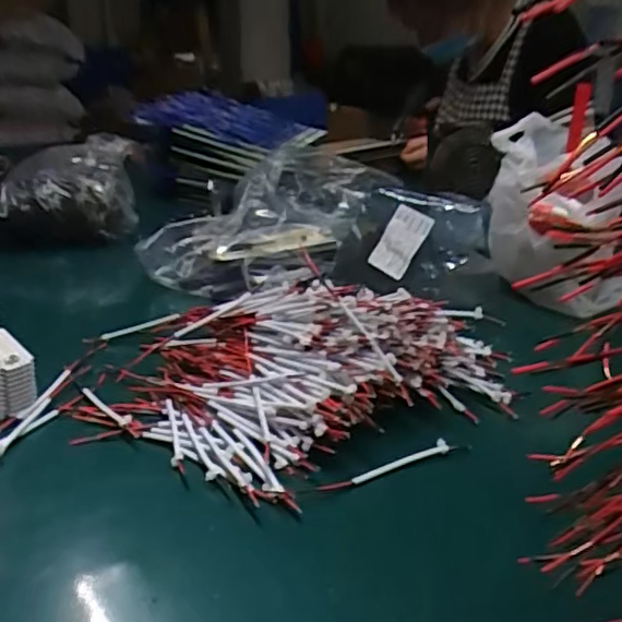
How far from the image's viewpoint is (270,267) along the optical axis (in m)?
0.711

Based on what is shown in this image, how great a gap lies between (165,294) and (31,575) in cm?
41.4

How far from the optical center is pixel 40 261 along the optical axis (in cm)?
84.8

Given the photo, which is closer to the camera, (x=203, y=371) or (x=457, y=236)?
(x=203, y=371)

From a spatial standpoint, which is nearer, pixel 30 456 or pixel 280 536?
pixel 280 536

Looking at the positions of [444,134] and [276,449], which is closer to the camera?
[276,449]

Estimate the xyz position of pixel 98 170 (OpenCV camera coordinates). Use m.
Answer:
(-0.292, -0.193, 0.879)

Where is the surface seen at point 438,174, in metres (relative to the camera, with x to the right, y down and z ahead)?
(0.206, -0.222, 1.035)

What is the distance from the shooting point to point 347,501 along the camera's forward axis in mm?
403

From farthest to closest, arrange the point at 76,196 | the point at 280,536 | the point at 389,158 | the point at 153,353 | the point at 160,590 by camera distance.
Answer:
the point at 389,158 > the point at 76,196 > the point at 153,353 > the point at 280,536 > the point at 160,590

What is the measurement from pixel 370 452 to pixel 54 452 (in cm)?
22.1

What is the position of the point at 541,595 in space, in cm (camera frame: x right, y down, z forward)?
(11.7, 14.4, 32.3)

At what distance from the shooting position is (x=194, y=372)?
0.531 metres

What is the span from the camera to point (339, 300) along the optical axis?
497mm

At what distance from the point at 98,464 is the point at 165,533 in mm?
89

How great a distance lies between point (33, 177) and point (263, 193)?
0.316 m

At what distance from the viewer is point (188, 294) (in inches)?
28.31

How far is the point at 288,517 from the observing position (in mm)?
390

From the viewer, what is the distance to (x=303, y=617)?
32.2 centimetres

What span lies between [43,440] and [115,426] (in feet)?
0.163

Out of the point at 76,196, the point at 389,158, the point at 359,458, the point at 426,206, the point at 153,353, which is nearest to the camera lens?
the point at 359,458

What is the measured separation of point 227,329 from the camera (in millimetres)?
558

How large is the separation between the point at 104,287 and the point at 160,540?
0.521 m
